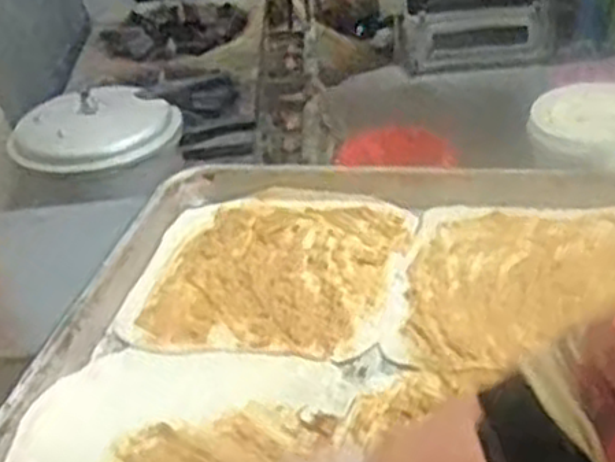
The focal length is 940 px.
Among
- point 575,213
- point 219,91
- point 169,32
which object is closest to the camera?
point 575,213

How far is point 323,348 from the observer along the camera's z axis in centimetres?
60.1

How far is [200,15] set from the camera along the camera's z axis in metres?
2.519

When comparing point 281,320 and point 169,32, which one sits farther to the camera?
point 169,32

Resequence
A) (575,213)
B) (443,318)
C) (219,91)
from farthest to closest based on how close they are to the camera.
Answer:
(219,91) → (575,213) → (443,318)

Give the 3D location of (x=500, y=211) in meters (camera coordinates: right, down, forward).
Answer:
(0.147, -0.015, 0.708)

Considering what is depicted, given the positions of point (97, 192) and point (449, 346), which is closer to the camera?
point (449, 346)

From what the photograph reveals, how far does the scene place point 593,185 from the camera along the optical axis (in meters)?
0.702

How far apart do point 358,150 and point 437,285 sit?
1600 mm

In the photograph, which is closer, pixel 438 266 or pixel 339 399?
pixel 339 399

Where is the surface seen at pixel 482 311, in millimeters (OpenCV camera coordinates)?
(115, 53, 608)

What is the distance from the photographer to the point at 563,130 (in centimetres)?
196.4

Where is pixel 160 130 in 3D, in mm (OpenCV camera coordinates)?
(-236, -164, 1650)

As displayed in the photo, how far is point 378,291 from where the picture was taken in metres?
0.643

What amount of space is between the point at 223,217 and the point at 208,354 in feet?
0.530

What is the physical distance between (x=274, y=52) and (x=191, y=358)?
202.2 cm

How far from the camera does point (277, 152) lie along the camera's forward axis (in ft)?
6.930

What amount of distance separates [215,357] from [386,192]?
0.686 ft

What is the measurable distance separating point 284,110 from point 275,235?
5.501 feet

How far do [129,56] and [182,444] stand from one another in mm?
1977

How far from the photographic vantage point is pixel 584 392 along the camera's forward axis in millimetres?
328

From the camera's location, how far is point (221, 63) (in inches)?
95.63

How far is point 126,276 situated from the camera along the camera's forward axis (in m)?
0.689
